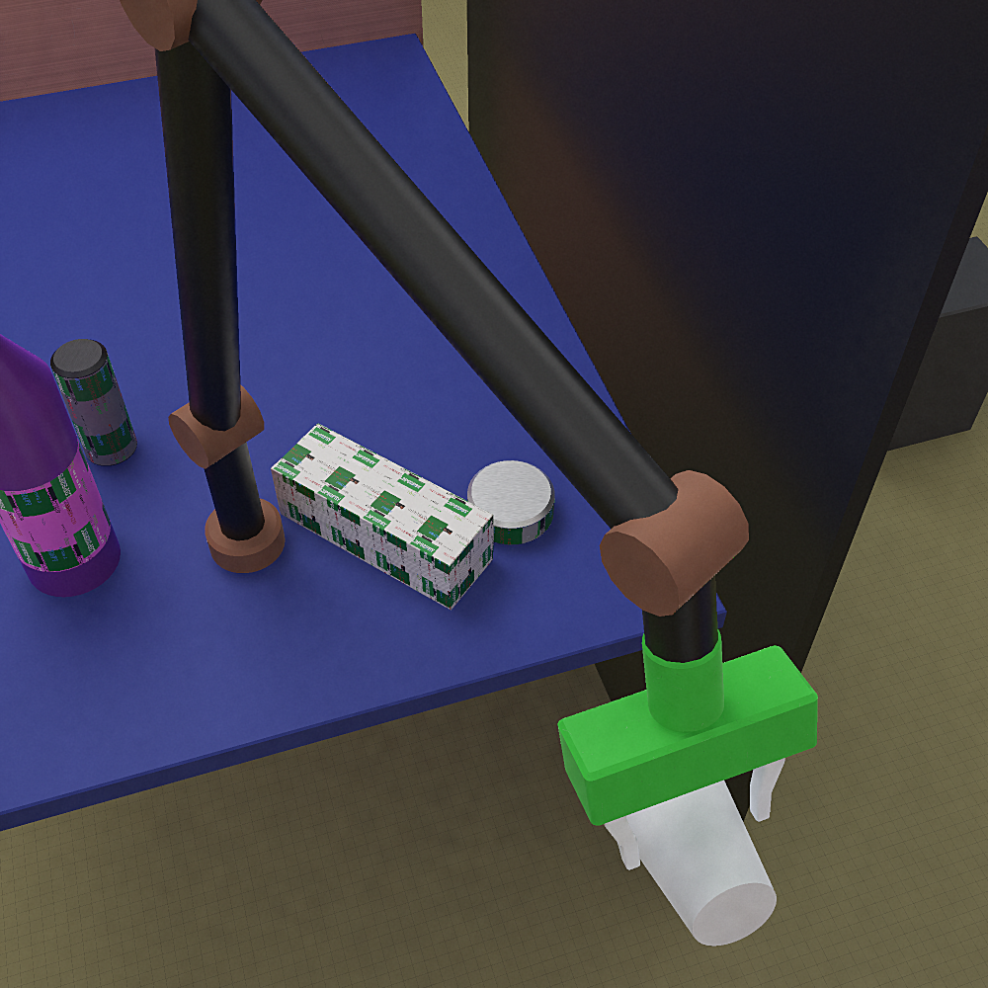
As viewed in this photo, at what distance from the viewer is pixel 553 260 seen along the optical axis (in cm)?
165.8

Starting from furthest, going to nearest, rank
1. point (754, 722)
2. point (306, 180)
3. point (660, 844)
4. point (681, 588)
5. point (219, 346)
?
point (306, 180)
point (219, 346)
point (660, 844)
point (754, 722)
point (681, 588)

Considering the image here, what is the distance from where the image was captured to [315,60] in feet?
5.606

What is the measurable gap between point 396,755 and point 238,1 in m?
1.410

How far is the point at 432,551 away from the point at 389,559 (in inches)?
2.50

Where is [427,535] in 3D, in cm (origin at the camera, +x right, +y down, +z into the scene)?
(-6.0, 3.7, 107.5)

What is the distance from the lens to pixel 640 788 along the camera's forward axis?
70.5cm

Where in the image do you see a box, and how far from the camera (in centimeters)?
(384,515), 108.9 centimeters

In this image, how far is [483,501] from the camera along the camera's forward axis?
114.5 cm

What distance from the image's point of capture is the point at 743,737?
27.89 inches

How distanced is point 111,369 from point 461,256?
2.054 feet

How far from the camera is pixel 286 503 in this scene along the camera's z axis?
45.50 inches

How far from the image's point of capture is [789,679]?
723mm

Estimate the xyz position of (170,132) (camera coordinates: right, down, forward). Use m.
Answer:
(-0.196, -0.218, 0.721)

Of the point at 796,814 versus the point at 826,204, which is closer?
the point at 826,204

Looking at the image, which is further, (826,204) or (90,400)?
(90,400)

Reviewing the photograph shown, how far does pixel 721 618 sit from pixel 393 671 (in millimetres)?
310

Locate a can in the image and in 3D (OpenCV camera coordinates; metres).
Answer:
(94, 401), at (-0.384, -0.089, 1.144)

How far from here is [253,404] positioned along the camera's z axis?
1.010 meters
